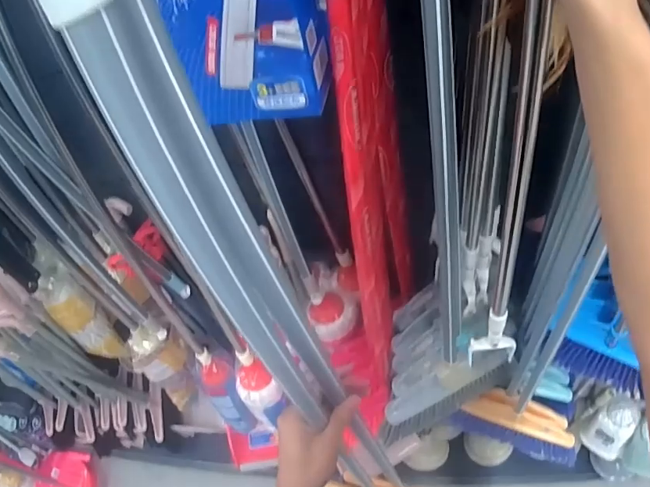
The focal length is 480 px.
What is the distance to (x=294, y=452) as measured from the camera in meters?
0.439

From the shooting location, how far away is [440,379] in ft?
2.714

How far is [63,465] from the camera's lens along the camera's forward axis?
1.606 metres

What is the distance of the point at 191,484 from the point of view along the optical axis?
1571mm

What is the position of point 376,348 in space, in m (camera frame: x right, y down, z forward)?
(0.088, 0.183, 0.829)

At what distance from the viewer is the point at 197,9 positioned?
369mm

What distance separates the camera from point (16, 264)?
2.862ft

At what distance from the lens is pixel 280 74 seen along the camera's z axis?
16.87 inches

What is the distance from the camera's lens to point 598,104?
0.231m

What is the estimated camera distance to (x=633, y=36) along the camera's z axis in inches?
7.57
